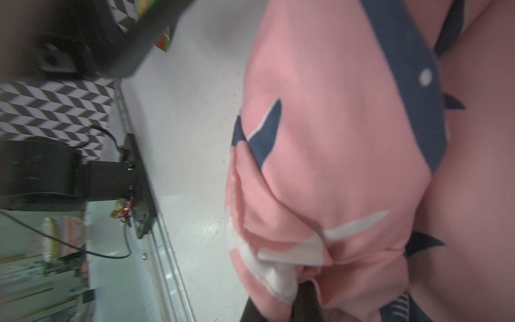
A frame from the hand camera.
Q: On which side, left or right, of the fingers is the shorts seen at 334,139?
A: right
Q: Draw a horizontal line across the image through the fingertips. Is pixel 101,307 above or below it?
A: below
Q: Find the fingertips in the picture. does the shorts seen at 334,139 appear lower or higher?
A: higher
